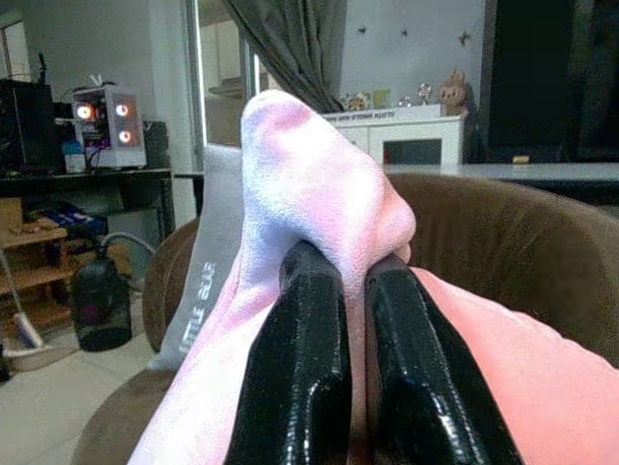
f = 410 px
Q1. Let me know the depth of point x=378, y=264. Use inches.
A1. About 3.5 inches.

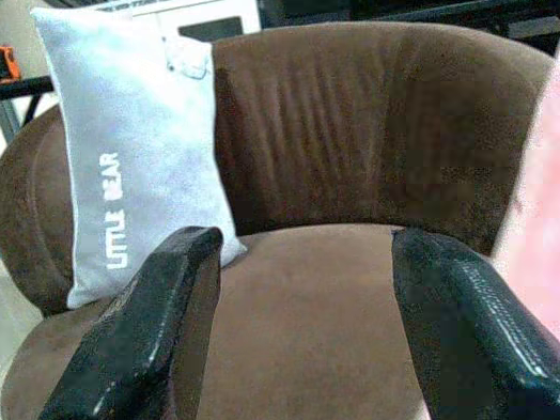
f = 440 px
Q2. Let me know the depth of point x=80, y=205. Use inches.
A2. About 22.2 inches.

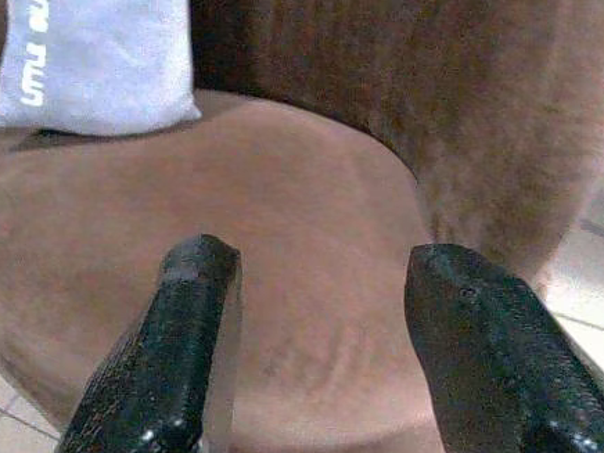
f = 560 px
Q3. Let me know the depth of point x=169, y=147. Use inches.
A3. About 27.8 inches.

